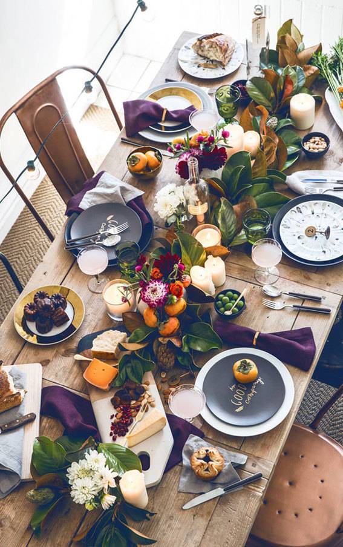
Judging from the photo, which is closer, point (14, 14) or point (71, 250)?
point (71, 250)

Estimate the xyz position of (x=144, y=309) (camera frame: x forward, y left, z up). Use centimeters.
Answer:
(179, 8, -11)

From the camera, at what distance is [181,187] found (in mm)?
2018

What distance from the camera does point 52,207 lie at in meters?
3.43

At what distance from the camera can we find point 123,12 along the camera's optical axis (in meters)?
3.87

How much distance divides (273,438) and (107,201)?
3.44 ft

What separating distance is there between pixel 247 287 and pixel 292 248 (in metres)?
0.20

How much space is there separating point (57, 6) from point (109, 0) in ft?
2.05

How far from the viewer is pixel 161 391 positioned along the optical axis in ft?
5.66

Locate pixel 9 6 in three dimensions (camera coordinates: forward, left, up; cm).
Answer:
(293, 81, 133)

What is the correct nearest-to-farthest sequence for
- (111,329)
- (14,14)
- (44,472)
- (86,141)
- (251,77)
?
(44,472), (111,329), (251,77), (14,14), (86,141)

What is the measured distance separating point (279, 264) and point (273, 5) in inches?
77.9

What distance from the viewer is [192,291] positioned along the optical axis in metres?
1.81

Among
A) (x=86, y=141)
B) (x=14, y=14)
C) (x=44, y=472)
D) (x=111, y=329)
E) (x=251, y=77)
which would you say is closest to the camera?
(x=44, y=472)

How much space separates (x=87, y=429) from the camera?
5.39 feet

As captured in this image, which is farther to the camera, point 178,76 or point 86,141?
point 86,141

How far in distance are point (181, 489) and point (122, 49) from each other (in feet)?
11.1

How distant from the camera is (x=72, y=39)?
11.6 ft

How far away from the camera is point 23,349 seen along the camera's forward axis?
1.88m

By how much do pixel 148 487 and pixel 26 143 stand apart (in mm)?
2342

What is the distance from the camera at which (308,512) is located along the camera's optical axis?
183 centimetres

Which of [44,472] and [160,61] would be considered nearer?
[44,472]

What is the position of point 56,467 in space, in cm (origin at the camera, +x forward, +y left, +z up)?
(155, 30, -51)
